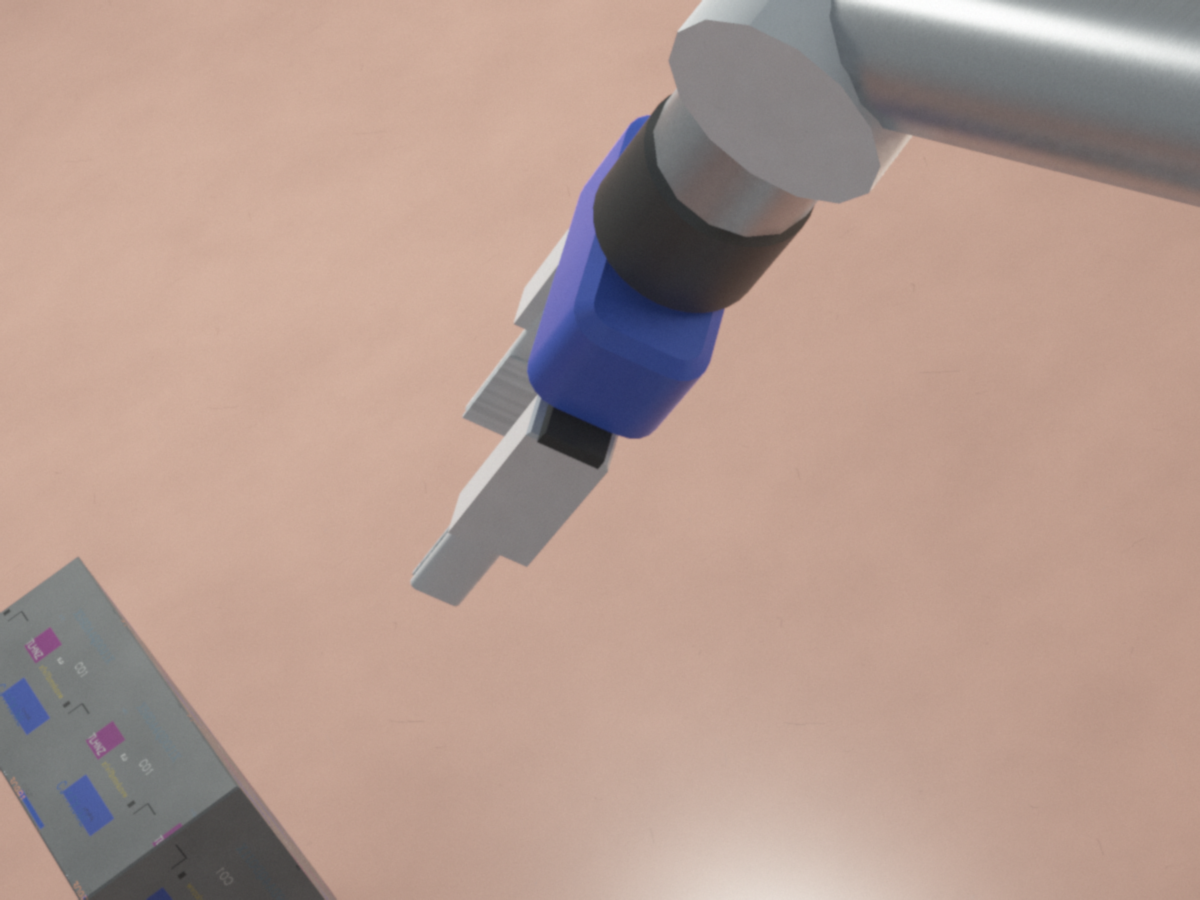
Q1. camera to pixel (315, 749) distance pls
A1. roughly 152cm

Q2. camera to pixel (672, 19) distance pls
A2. roughly 177cm

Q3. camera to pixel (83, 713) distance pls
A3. roughly 127cm

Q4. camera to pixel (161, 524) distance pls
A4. roughly 167cm

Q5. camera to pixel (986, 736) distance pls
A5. roughly 136cm

